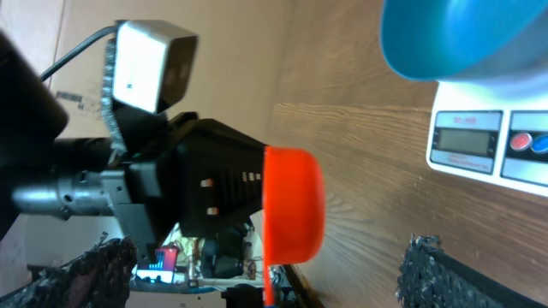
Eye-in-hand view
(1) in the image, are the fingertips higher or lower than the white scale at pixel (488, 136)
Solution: lower
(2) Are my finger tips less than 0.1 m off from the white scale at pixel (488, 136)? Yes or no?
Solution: no
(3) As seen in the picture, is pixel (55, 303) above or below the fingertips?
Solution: below
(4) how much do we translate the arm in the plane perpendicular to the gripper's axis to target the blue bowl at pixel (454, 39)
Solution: right: 0.18 m, up: 0.06 m
